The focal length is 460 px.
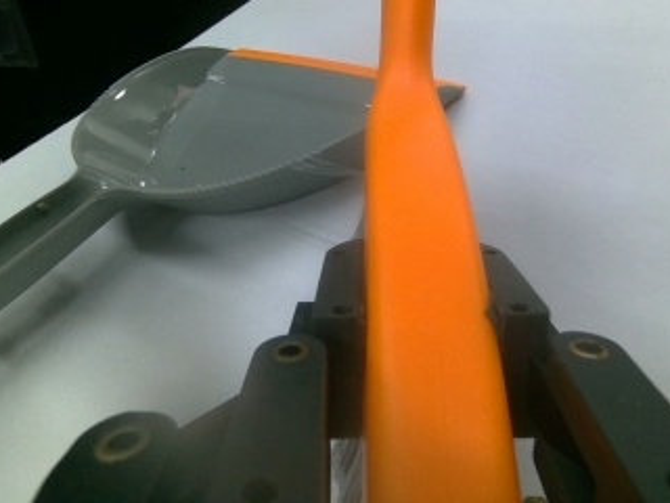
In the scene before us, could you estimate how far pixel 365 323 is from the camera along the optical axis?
0.08 metres

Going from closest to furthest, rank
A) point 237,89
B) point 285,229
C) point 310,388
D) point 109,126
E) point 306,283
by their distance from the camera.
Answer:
point 310,388 < point 306,283 < point 285,229 < point 109,126 < point 237,89

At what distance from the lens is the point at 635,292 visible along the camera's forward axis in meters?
0.13

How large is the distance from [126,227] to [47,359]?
0.07 metres

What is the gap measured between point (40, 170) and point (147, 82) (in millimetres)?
88

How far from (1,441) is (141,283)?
0.233ft

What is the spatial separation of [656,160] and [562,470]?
151 mm

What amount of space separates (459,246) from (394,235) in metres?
0.01

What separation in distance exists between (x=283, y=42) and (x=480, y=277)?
0.29m

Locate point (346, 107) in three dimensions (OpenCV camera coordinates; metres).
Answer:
(0.006, -0.075, 0.238)

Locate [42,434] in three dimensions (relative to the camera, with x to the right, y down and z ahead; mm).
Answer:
(-101, 64, 165)

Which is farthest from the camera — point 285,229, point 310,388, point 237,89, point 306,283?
point 237,89

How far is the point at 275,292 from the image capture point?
0.18 metres

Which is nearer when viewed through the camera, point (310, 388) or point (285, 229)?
point (310, 388)

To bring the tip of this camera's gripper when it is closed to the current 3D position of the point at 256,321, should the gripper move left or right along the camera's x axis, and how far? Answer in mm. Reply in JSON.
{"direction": "left", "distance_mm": 46}

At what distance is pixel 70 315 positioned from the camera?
20.1 centimetres

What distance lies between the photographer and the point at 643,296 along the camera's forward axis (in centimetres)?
13.1

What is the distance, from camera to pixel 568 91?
204 mm

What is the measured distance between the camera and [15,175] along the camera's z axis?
0.30m

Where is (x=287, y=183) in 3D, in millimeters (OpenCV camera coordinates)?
(-19, -28, 191)

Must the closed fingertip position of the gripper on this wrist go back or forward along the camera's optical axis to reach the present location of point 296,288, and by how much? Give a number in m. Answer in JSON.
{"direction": "forward", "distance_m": 0.063}

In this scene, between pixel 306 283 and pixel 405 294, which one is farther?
pixel 306 283

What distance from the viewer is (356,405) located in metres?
0.08

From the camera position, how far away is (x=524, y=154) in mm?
186

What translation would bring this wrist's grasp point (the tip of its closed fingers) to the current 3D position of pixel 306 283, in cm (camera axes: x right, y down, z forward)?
(-2.8, 0.6, 6.3)

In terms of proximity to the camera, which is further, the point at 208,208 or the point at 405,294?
the point at 208,208

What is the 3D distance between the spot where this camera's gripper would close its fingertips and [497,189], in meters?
0.09
